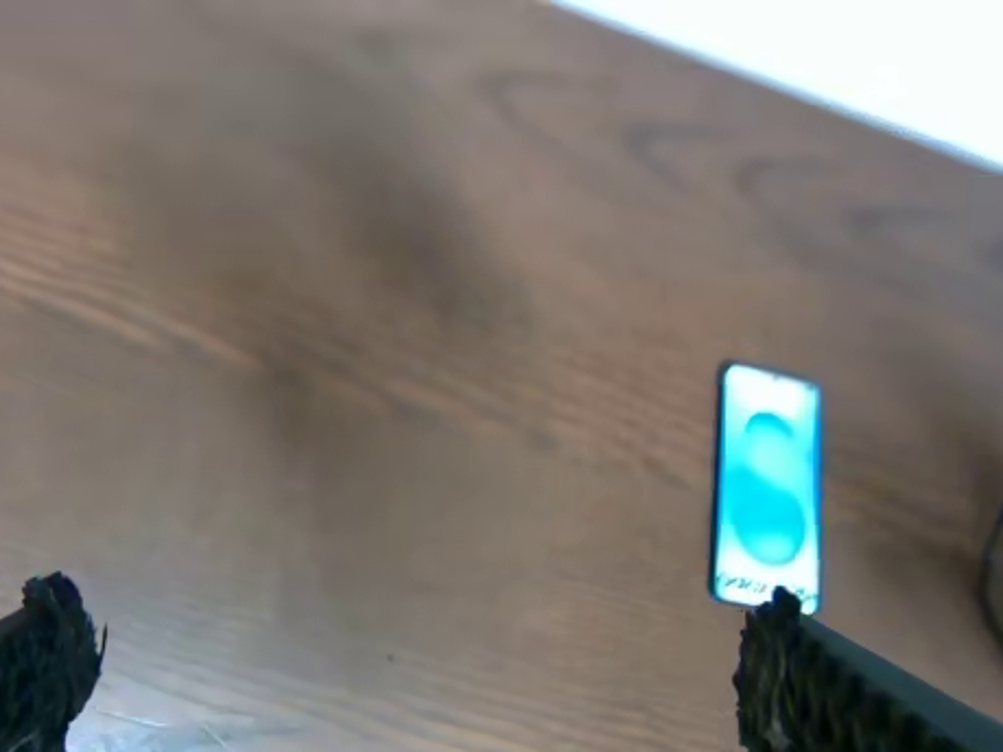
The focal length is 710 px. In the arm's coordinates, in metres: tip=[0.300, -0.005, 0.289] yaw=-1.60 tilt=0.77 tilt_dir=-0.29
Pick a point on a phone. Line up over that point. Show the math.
Phone: pixel (768, 534)
Going straight down, the gripper lands at: (277, 608)
Gap right in the picture ≈ 0.305 m
Gap up in the picture ≈ 0.046 m
Picture right, in the arm's axes = (cos(yaw), sin(yaw)) = (cos(-1.60), sin(-1.60)) = (-0.029, -1.000)
Picture up, in the arm's axes = (-sin(yaw), cos(yaw)) = (1.000, -0.029)
Move = gap right * picture right + gap up * picture up = 0.305 * (-0.029, -1.000) + 0.046 * (1.000, -0.029) = (0.037, -0.306) m
Target = tip + move = (0.300, -0.005) + (0.037, -0.306) = (0.337, -0.311) m
Length of the move = sqrt(0.037^2 + (-0.306)^2) = 0.308 m
Lined up to begin with (within 0.02 m)? 0.308 >= 0.02, so no
